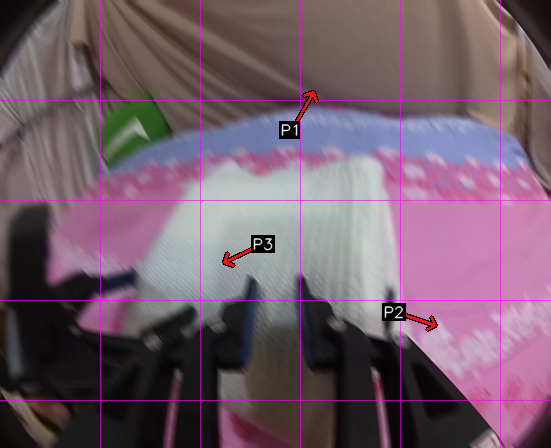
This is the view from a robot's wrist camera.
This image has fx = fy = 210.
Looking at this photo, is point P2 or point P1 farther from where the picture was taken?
Point P1.
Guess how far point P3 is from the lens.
0.158 metres.
